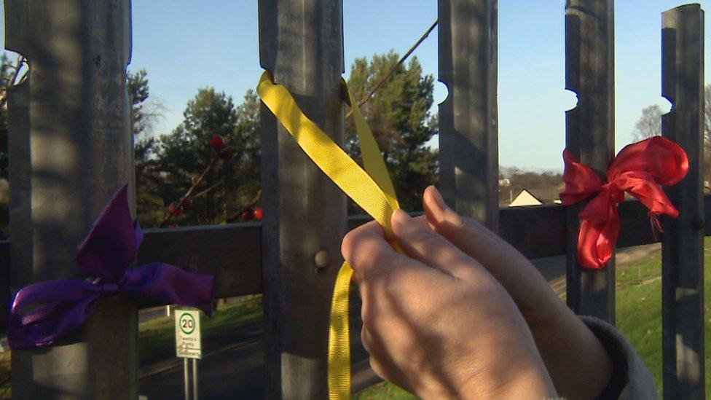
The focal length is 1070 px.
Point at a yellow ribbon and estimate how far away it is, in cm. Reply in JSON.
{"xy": [355, 188], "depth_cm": 80.8}
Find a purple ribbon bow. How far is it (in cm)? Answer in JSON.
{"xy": [108, 280], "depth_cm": 90.3}
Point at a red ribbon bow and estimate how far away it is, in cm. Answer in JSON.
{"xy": [621, 178], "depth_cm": 130.2}
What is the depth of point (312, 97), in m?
1.006
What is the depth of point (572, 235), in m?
1.367
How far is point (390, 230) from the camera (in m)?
0.808
